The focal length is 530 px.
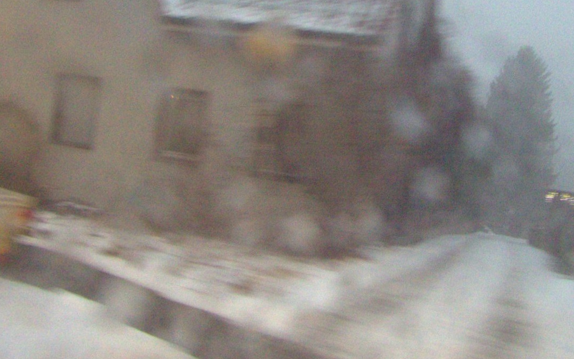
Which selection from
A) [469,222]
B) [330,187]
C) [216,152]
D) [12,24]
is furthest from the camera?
[469,222]

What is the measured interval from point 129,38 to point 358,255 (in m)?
6.50

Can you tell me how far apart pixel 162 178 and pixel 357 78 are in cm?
444

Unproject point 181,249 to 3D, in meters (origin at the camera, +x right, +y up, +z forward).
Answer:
(-1.60, -1.05, 8.51)

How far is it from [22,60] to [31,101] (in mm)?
911

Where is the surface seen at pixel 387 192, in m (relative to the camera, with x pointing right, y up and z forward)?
(2.37, -0.29, 12.24)

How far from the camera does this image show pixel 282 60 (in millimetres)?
5704

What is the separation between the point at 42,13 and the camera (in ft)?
41.1

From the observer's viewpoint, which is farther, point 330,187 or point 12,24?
point 12,24

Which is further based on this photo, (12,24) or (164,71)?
(12,24)

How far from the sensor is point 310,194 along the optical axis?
9.93 m

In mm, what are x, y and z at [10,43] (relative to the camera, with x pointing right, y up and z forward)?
(-6031, 2875, 12815)

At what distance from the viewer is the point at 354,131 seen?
9687 millimetres

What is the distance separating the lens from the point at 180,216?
1062 cm

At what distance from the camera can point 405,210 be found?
509 inches

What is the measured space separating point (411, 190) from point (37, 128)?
921 centimetres

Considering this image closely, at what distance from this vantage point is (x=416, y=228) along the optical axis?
514 inches

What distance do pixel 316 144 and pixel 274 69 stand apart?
4.06 m

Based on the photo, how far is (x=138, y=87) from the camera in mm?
11582

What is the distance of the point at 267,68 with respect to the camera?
5.71 meters

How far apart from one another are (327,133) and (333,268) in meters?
2.97

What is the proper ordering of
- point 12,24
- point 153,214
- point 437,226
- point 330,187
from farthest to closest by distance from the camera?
point 437,226
point 12,24
point 153,214
point 330,187

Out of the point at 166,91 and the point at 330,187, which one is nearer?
the point at 330,187
